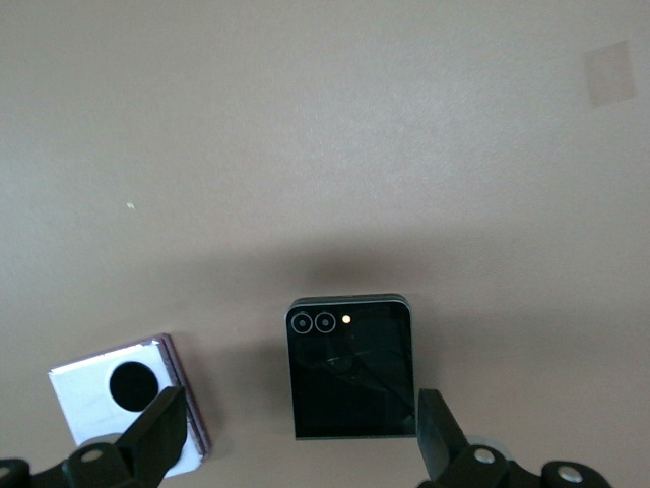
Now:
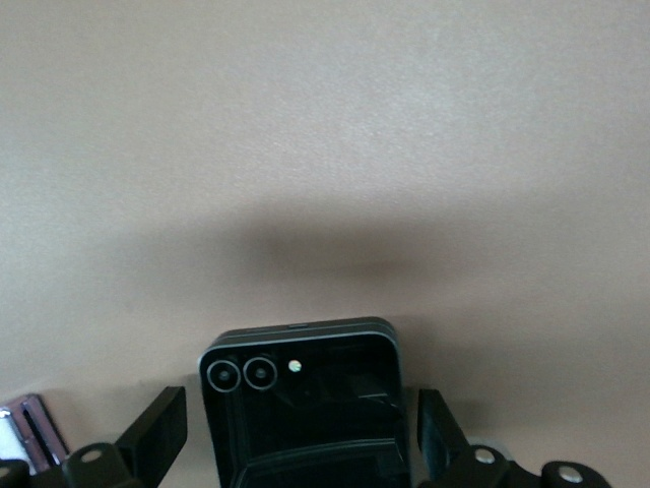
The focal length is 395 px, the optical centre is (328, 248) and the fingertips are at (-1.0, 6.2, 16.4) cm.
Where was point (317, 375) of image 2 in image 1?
[361, 325]
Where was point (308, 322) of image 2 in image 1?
[353, 295]
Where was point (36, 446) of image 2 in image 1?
[170, 365]
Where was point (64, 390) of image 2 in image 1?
[186, 332]
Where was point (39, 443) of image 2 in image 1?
[171, 364]
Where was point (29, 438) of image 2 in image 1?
[168, 360]
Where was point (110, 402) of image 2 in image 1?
[216, 342]
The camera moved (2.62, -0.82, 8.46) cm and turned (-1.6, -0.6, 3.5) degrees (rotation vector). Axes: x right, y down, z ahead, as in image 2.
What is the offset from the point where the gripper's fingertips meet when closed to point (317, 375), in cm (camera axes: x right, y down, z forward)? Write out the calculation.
Same point in image 1: (361, 325)
Lens distortion: small
Without the rotation = (361, 325) rotated by (1.6, 0.6, -3.5) degrees = (369, 311)
Disparity in y = 311 - 375 = -64 px
Pixels from centre = 311 - 248 = 63 px
Depth = (focal length · move down - pixels from centre · move ahead) / disparity = (395 · (-0.82) - 63 · 8.46) / (-64) = (-323.9 - 532.98) / (-64) = -856.88 / (-64) = 13.4 cm
Right of the camera = (x - centre x) · depth / focal length = (317 - 328) · 13.4 / 395 = -0.4 cm
Down from the camera = (y - centre y) · depth / focal length = (375 - 248) · 13.4 / 395 = 4.3 cm
Offset = (right, down, depth) - fingertips = (-0.4, 4.3, 13.4) - (-1.0, 6.2, 16.4) = (0.6, -1.9, -3.0) cm
Between the fingers? no
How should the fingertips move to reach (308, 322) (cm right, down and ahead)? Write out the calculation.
Same point in image 1: (353, 295)
Lens distortion: small
Without the rotation = (353, 295) rotated by (1.6, 0.6, -3.5) degrees = (360, 282)
Disparity in x = 360 - 308 = 52 px
Pixels from centre = 360 - 328 = 32 px
Depth = (focal length · move right - pixels from centre · move ahead) / disparity = (395 · 2.62 - 32 · 8.46) / 52 = (1034.9 - 270.72) / 52 = 764.18 / 52 = 14.7 cm
Right of the camera = (x - centre x) · depth / focal length = (308 - 328) · 14.7 / 395 = -0.7 cm
Down from the camera = (y - centre y) · depth / focal length = (322 - 248) · 14.7 / 395 = 2.8 cm
Offset = (right, down, depth) - fingertips = (-0.7, 2.8, 14.7) - (-1.0, 6.2, 16.4) = (0.3, -3.4, -1.7) cm
Between the fingers? no
